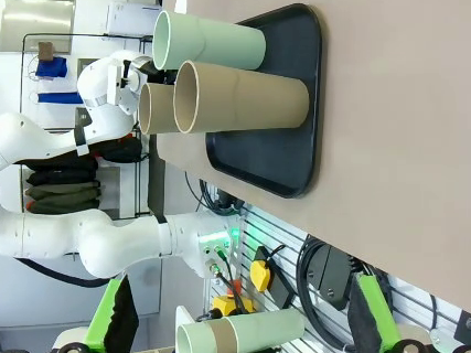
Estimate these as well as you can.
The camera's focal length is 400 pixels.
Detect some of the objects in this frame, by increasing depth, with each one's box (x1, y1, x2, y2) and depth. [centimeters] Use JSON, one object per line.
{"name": "brown cup", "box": [173, 61, 309, 133], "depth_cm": 42.7}
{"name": "black tray", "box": [206, 3, 322, 197], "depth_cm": 57.0}
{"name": "blue cloth", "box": [35, 56, 67, 77], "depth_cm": 383.9}
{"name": "blue cloth", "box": [38, 93, 84, 105], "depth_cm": 398.5}

